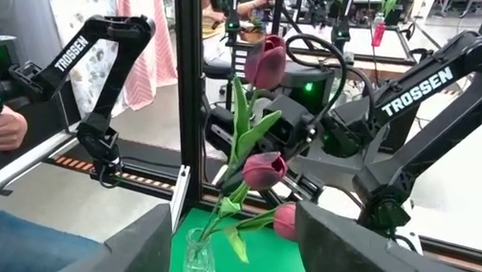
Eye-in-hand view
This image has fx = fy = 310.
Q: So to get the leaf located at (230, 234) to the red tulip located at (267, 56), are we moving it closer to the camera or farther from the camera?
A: closer
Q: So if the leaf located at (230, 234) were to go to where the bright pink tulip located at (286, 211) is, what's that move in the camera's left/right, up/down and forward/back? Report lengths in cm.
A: right: 4.3, up: 4.0, back: 8.1
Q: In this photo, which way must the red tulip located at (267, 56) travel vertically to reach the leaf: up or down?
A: down
